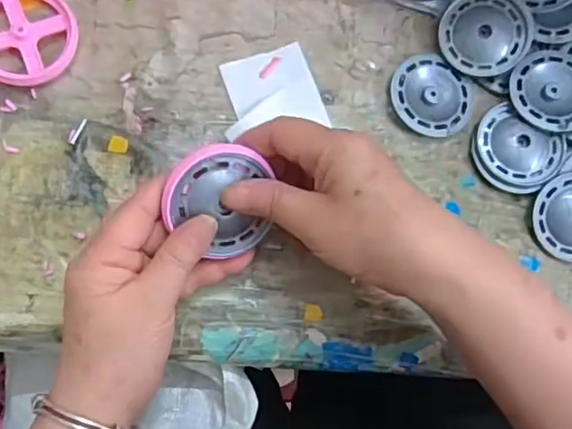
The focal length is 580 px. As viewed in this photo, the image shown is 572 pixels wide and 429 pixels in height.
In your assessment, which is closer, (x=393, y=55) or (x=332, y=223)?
(x=332, y=223)

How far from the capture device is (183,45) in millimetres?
378

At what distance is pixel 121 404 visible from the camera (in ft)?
0.938

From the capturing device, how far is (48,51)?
0.366m

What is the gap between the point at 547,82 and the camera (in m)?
0.394

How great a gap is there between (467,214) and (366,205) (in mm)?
138

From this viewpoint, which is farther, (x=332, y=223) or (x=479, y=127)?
(x=479, y=127)

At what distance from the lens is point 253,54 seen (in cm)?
38.6

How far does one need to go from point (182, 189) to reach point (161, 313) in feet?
0.215

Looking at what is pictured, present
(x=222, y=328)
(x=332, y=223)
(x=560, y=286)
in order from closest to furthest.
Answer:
(x=332, y=223), (x=222, y=328), (x=560, y=286)

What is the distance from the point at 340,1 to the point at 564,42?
155 mm

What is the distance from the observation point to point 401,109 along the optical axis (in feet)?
1.263

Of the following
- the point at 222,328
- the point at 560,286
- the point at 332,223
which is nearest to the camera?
the point at 332,223

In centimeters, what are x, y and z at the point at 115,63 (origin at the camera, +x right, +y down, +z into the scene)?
(-11.0, -9.7, 37.1)

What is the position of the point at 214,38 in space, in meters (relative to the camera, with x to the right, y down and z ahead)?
(-0.048, -0.116, 0.385)

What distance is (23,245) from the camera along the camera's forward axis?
34.2cm

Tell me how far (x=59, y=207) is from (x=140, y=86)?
0.092 meters

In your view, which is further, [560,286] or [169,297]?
[560,286]

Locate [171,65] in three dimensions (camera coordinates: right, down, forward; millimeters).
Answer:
(-75, -96, 376)

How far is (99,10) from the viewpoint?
0.378 metres

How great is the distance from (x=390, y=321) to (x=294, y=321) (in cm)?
6.0

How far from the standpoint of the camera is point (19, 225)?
1.128 feet

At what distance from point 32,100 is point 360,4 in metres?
0.226
